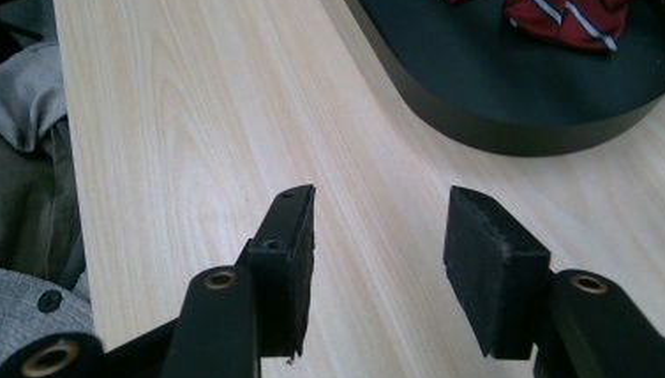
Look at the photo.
Of the two, the spot at pixel (x=223, y=135) and the spot at pixel (x=387, y=364), which one is farther back?
A. the spot at pixel (x=223, y=135) B. the spot at pixel (x=387, y=364)
A
The tray near (x=500, y=126) further away than the spot at pixel (x=237, y=71)?
A. Yes B. No
B
The spot at pixel (x=618, y=204) to the tray near (x=500, y=126), how far?
A. 4.0 centimetres B. 6.8 centimetres C. 2.3 centimetres D. 1.4 centimetres
B
Does the camera see the spot at pixel (x=551, y=364) at a greater distance than the spot at pixel (x=605, y=168)?
A. No B. Yes
A
whether the spot at pixel (x=618, y=204) is farther from the viewer than the spot at pixel (x=327, y=2)
A. No B. Yes
A
